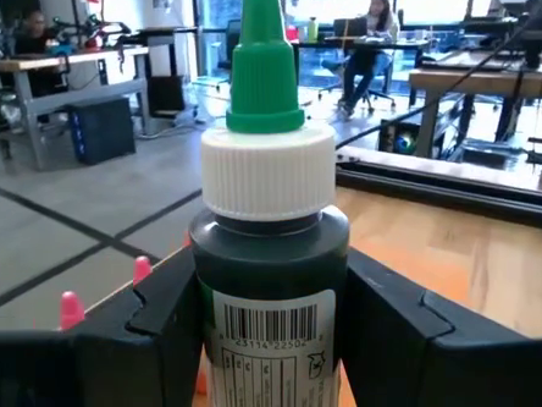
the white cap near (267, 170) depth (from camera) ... 68 mm
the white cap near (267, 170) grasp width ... 15 mm
